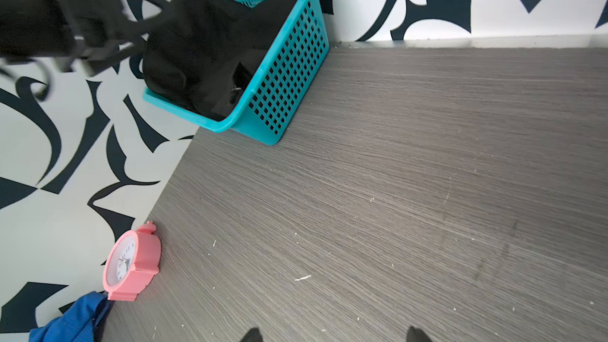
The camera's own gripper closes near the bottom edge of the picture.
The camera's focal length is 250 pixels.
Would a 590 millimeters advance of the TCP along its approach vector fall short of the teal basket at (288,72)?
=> no
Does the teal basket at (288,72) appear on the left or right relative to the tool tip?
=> left
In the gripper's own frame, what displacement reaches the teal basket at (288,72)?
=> 66 millimeters left, 75 millimeters up, 348 millimeters forward
